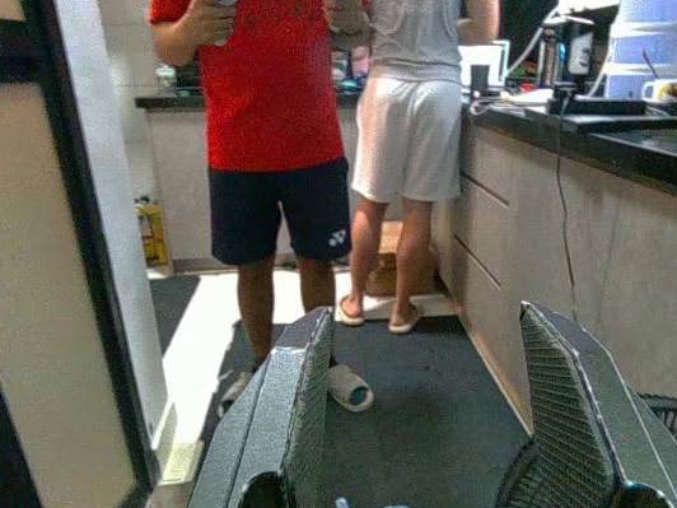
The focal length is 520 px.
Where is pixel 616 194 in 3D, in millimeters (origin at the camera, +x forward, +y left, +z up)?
(923, -508, 109)

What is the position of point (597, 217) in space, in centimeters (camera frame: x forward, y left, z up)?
(98.3, -50.3, 7.1)

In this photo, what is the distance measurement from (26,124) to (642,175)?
1002 millimetres

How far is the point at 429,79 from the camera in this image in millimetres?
1532

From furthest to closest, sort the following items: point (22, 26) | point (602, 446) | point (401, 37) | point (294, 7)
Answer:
point (401, 37), point (294, 7), point (22, 26), point (602, 446)

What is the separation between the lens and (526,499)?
0.582 meters

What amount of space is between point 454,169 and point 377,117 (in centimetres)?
31.0

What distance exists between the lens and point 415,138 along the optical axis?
1595mm

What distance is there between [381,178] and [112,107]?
83.7cm

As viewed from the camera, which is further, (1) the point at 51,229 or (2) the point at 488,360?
(2) the point at 488,360

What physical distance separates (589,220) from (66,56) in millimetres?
1010

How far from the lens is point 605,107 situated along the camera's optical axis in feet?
3.655

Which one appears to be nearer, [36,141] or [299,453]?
[299,453]

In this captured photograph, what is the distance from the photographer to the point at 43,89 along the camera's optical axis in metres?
0.880

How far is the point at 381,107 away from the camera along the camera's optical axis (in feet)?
5.174

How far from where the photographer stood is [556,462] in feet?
0.273

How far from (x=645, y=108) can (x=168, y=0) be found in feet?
3.492

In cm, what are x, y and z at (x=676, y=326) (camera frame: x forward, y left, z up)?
(78.1, -52.8, -11.3)

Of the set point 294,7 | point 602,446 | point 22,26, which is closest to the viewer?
point 602,446

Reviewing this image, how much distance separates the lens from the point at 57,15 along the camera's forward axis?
0.894m

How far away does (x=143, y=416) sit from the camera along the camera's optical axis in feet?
3.792

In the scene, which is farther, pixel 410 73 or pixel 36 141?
pixel 410 73

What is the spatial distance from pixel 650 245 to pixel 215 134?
3.052 ft
